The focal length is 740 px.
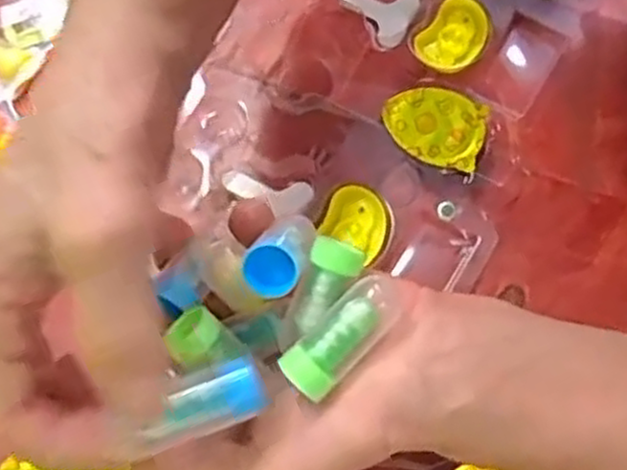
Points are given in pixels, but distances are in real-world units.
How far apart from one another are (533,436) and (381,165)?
0.19 metres

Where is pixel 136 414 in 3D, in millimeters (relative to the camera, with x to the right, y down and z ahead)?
(-52, 53, 232)

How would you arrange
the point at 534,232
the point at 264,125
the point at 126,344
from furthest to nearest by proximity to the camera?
the point at 264,125 > the point at 534,232 > the point at 126,344

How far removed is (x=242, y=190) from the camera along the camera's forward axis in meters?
0.39

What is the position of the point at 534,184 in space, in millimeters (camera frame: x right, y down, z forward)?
(115, -26, 372)

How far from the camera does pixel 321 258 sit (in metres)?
0.26

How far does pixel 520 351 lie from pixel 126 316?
0.428 ft

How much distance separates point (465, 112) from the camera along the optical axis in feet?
1.21

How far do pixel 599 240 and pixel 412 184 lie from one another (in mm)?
100

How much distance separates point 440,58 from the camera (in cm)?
39.8

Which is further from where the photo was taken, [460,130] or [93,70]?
[460,130]

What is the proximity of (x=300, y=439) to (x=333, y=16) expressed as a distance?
252 millimetres

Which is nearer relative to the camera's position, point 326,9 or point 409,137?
point 409,137

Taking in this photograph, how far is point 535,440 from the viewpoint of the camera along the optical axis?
0.837 feet

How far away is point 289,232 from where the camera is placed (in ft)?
0.92

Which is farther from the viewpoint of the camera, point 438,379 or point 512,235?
point 512,235

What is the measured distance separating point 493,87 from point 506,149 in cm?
4.5

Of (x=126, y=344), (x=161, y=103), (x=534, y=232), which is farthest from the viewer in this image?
(x=534, y=232)

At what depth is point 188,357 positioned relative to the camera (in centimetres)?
26.4

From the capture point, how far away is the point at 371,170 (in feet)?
1.33

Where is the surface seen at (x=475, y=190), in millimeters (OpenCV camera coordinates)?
(84, -23, 374)

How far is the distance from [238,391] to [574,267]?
192mm

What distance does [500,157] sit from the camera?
0.38 meters
